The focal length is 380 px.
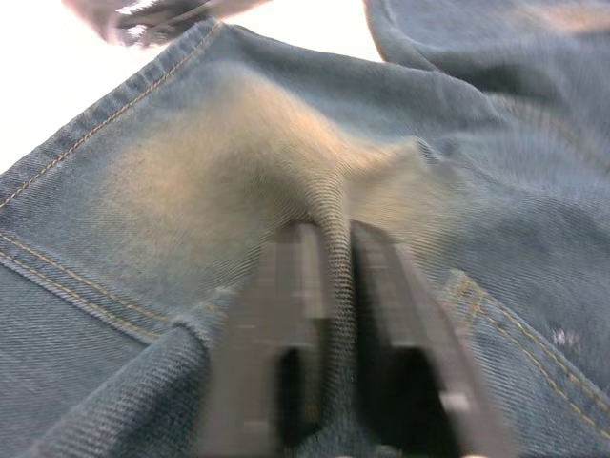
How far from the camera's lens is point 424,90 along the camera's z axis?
0.144 metres

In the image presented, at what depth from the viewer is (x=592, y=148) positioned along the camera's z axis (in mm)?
124

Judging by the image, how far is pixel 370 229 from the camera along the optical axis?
7.9 cm

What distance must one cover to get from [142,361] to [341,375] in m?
0.036

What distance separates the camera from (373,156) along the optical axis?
0.120 meters

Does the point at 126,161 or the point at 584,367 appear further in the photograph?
the point at 126,161

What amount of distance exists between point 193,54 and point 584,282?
0.156 m

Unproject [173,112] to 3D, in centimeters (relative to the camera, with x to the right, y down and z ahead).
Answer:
(-4.7, -4.1, 13.3)

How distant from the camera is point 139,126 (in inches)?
5.03

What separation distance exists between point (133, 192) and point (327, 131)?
0.061 metres

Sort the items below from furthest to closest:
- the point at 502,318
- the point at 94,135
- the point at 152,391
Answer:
1. the point at 94,135
2. the point at 502,318
3. the point at 152,391

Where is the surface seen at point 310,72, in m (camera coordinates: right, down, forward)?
(0.002, -0.064, 0.153)

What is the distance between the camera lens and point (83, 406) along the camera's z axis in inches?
2.30

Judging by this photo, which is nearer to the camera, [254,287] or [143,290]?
[254,287]

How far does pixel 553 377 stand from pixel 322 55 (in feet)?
0.450

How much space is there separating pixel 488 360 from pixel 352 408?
0.118 feet

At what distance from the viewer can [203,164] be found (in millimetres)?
114

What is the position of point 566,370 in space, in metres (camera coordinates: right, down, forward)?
(0.057, 0.031, 0.081)

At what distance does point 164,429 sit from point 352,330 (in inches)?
1.42

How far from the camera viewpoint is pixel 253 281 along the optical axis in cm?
6.5

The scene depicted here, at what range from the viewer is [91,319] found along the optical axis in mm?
91

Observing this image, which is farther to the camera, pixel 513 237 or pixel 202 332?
pixel 513 237

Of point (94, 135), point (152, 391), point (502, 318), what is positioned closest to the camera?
point (152, 391)
